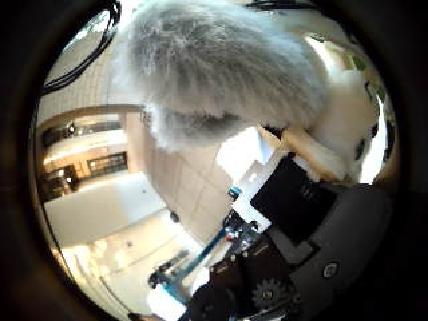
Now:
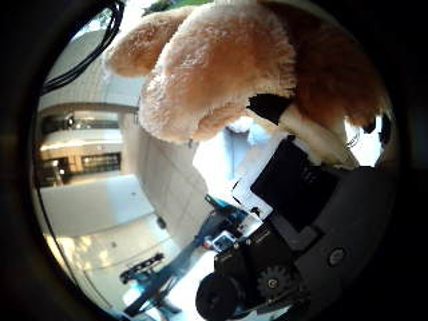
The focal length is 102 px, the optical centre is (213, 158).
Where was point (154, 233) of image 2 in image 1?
[168, 228]
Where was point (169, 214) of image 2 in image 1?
[181, 208]
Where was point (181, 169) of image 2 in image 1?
[191, 163]
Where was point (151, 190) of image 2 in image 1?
[162, 186]
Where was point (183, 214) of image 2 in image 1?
[197, 207]
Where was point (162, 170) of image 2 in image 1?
[171, 165]
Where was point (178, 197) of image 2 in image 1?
[190, 190]
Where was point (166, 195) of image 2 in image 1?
[178, 190]
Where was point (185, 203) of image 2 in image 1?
[198, 196]
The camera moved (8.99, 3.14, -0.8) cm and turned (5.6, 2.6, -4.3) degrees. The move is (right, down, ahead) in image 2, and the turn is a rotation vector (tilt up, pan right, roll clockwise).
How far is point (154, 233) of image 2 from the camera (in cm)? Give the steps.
Match in image 1: (168, 228)
Lens distortion: too large to triangulate
Estimated depth ≈ 221.9 cm
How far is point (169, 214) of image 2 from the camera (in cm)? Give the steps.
Match in image 1: (181, 208)
Lens distortion: too large to triangulate
Estimated depth ≈ 221.1 cm
